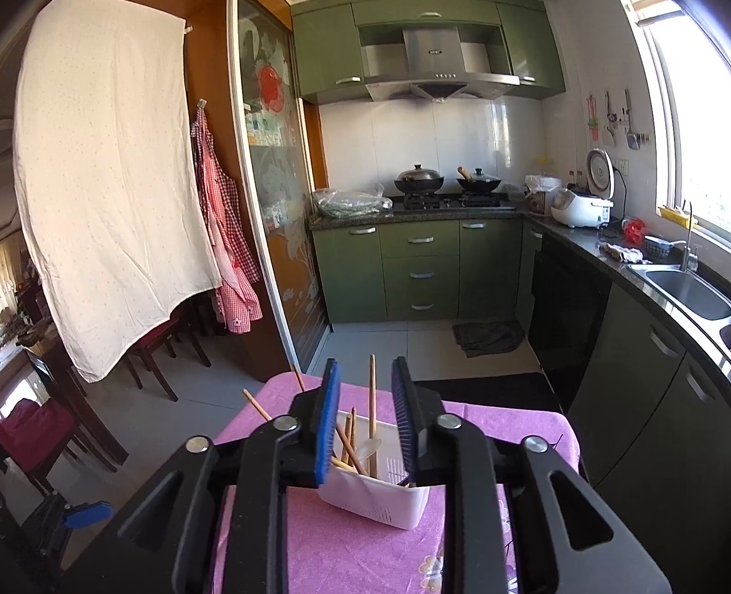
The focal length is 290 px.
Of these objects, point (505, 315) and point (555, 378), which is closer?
point (555, 378)

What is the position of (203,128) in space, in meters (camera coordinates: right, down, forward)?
(-0.702, -0.736, 0.954)

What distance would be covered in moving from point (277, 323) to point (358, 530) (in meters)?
1.110

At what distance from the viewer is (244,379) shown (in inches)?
64.70

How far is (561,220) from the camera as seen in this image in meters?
1.118

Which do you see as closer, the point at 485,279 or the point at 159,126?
the point at 159,126

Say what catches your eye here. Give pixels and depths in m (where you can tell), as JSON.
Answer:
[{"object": "chopstick", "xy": [372, 412]}, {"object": "white holder", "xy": [379, 498], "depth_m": 0.228}, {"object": "table", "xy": [365, 552]}]

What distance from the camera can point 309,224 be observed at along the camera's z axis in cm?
172.6

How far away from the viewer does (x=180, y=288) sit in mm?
1056

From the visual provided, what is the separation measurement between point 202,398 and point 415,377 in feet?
4.207

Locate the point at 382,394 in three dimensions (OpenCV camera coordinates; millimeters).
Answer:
(31, 177, 504)

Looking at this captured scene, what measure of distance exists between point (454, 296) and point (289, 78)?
5.672 ft

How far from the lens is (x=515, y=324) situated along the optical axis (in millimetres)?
1740

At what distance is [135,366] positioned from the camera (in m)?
1.778

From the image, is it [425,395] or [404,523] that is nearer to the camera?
[425,395]

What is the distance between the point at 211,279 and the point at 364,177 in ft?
4.400

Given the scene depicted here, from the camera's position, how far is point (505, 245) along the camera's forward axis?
1.551 meters

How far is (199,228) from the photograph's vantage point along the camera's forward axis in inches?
40.93
